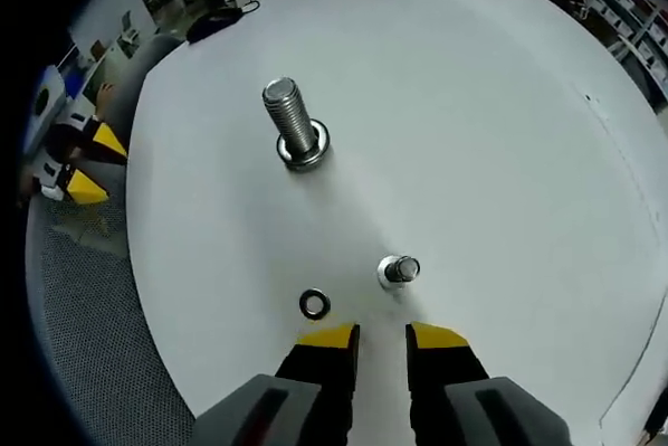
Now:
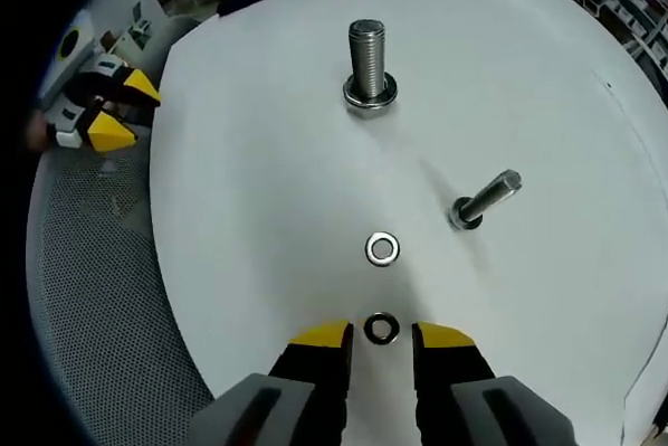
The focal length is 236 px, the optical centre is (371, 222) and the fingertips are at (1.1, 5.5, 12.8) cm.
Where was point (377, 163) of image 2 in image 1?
[314, 216]
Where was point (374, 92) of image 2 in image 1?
[305, 147]
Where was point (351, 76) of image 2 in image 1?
[280, 135]
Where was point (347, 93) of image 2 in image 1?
[280, 149]
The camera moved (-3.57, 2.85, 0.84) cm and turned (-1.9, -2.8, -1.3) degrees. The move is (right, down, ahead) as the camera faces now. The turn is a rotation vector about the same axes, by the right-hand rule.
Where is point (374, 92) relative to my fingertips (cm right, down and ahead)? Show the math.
Same point in image 1: (305, 147)
Lens distortion: too large to triangulate
Depth: about 13.3 cm
Right of the camera: about 0.2 cm
Down from the camera: about -8.2 cm
Offset = (right, down, depth) - fingertips = (0.2, -8.2, 13.3) - (1.1, 5.5, 12.8) = (-0.9, -13.7, 0.5) cm
Between the fingers? no
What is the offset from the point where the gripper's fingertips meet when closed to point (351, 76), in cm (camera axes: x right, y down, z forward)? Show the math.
Same point in image 1: (280, 135)
Lens distortion: too large to triangulate
Depth: about 13.9 cm
Right of the camera: about -1.4 cm
Down from the camera: about -10.0 cm
Offset = (right, down, depth) - fingertips = (-1.4, -10.0, 13.9) - (1.1, 5.5, 12.8) = (-2.5, -15.5, 1.1) cm
Between the fingers? no
